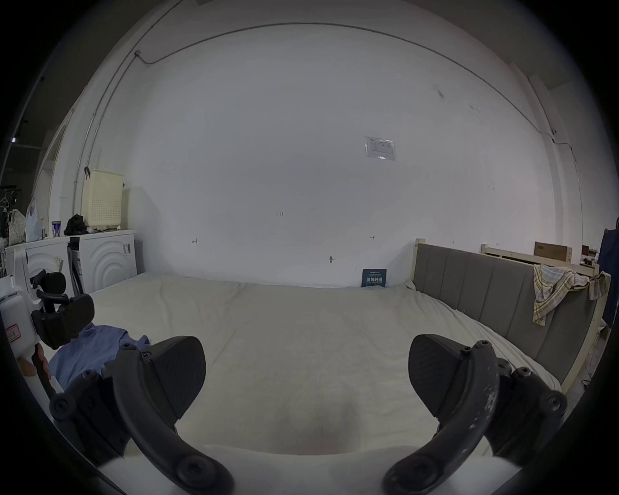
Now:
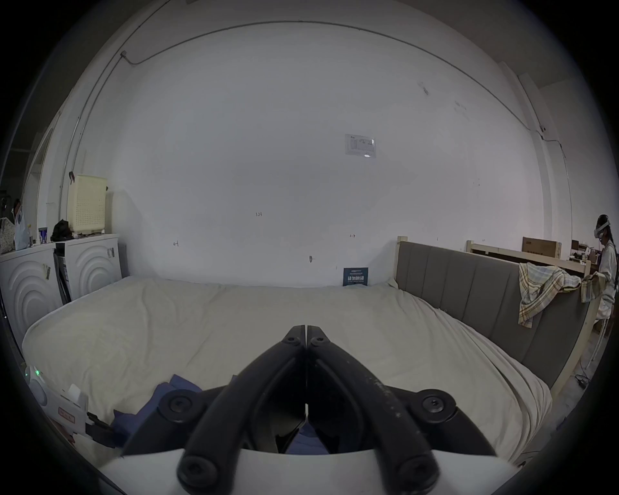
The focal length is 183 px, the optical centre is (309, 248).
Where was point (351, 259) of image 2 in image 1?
[371, 260]
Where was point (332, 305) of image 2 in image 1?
[353, 304]
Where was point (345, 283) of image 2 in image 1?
[364, 284]
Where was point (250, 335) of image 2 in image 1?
[275, 333]
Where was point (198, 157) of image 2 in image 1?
[219, 156]
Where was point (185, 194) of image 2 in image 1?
[205, 192]
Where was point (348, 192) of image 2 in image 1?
[368, 194]
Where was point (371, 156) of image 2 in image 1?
[388, 158]
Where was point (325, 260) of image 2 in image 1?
[345, 261]
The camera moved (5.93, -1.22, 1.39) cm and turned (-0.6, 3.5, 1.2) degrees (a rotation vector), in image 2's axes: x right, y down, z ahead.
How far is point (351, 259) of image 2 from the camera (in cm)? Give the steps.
Match in image 1: (371, 260)
Lens distortion: small
Without the rotation = (371, 260) rotated by (0.6, -3.5, -1.2) degrees = (359, 257)
Disparity in x = 359 - 351 = 8 px, too small to triangulate
Depth by eye ≈ 119.7 cm
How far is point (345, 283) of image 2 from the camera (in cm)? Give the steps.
Match in image 1: (364, 284)
Lens distortion: small
Without the rotation = (364, 284) rotated by (0.6, -3.5, -1.2) degrees = (353, 280)
Disparity in x = 353 - 345 = 8 px, too small to triangulate
Depth by eye ≈ 121.2 cm
